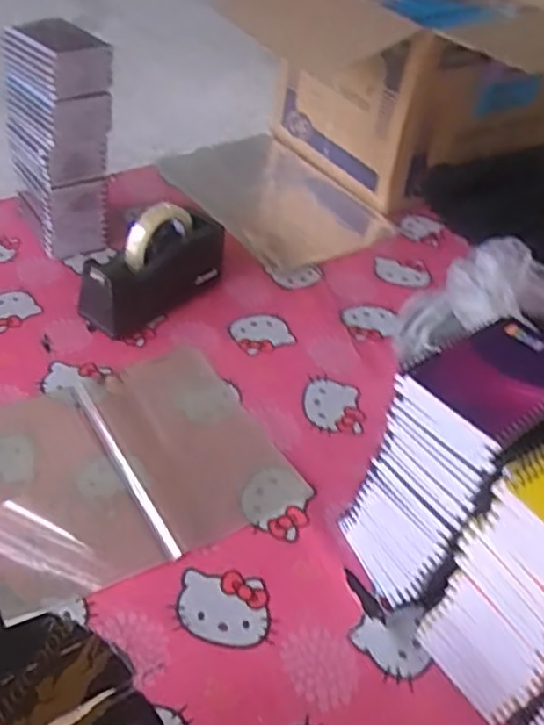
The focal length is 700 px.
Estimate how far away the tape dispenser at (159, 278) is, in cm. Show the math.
Edge pixels: (90, 325), (211, 218)
Real span ≈ 20.7 cm
Apparent span = √((211 - 90)² + (325 - 218)²) = 162 px
Distance = focal length · real span / apparent span = 700 · 20.7 / 162 = 89.4 cm
